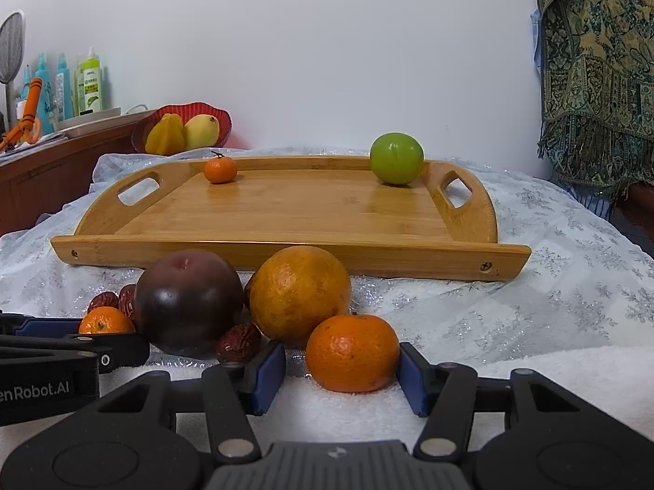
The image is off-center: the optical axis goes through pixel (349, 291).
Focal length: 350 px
Along the camera axes (x right, y down, z forward), how far is the green apple from the camera in each direction? Give signed values in cm.
(5.9, -12.0, 34.8)
